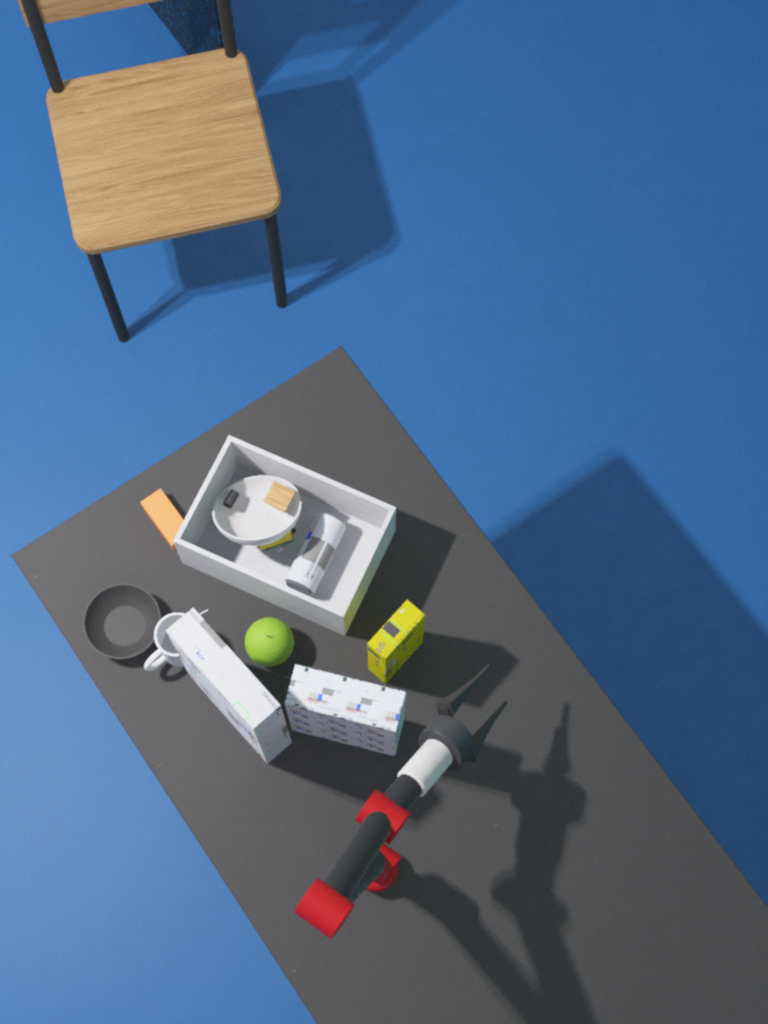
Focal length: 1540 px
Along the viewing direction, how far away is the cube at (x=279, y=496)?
2.49 metres
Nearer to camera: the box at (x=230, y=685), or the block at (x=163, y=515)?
the box
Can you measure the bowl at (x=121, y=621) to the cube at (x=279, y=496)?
0.34 metres
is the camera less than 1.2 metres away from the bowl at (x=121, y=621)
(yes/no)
no
